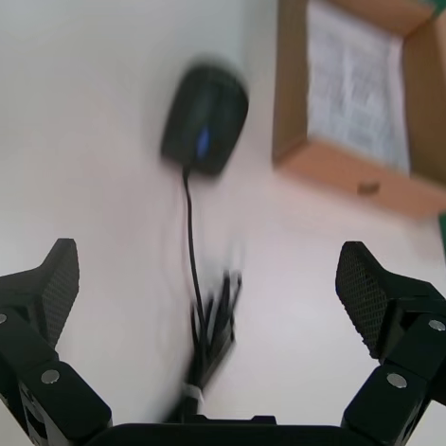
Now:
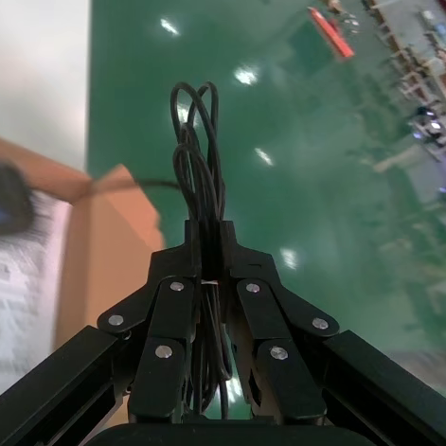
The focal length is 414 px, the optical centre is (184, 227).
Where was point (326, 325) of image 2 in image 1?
on the gripper
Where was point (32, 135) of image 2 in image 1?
out of view
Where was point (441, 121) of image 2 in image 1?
out of view
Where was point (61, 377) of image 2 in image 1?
on the gripper
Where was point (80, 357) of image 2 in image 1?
on the gripper
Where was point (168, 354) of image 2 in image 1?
on the gripper
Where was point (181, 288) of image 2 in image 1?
on the gripper
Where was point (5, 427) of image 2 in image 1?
on the gripper
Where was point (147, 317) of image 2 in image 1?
on the gripper
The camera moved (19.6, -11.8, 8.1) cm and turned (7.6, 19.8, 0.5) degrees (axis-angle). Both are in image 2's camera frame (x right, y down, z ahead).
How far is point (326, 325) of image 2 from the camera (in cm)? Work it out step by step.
In image 1: it moves with the camera, so can't triangulate
Depth ~ 9.9 cm
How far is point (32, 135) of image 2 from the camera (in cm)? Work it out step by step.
In image 1: out of view, so can't triangulate
Depth ~ 47.7 cm
